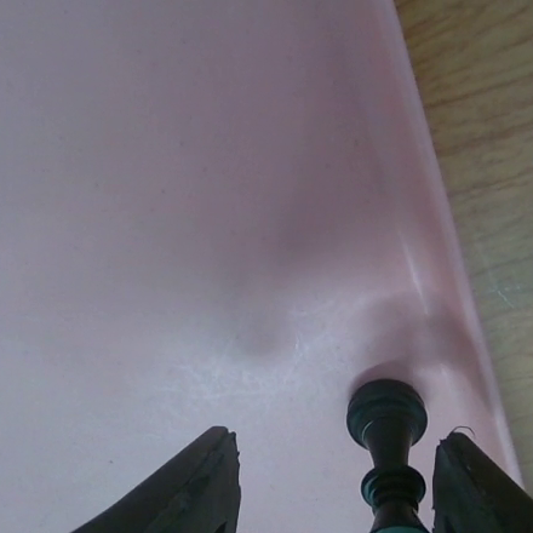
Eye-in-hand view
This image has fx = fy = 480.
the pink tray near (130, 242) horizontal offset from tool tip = Left: 0.04m
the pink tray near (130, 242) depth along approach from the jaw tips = 0.02m
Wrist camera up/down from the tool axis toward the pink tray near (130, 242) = Up
